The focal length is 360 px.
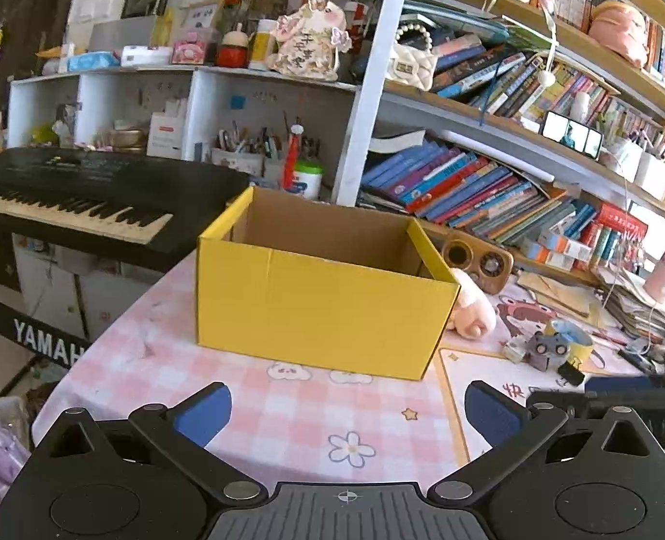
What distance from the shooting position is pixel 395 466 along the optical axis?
0.263 metres

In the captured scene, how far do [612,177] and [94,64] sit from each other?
4.630 ft

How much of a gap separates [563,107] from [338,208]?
0.666 meters

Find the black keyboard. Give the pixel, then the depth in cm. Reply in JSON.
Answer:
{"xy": [72, 190], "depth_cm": 61.6}

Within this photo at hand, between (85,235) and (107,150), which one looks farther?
(107,150)

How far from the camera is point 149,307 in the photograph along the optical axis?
386mm

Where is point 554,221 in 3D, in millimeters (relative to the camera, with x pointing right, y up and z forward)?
(576, 136, 812)

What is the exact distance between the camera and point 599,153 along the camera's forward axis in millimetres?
652

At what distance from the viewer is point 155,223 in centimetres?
57.4

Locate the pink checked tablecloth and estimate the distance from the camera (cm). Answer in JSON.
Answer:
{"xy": [261, 398], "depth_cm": 30.4}

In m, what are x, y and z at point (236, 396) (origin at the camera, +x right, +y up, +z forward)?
(-0.086, -0.111, 0.300)

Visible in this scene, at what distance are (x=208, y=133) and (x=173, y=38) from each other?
0.974 feet

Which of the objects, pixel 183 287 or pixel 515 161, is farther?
pixel 515 161

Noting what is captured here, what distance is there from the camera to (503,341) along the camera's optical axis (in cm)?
48.7

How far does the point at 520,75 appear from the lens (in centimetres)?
68.9

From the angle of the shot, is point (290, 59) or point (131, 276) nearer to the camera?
point (290, 59)

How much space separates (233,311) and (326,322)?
0.088 metres

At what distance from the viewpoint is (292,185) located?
795mm

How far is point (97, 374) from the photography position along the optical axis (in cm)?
27.6
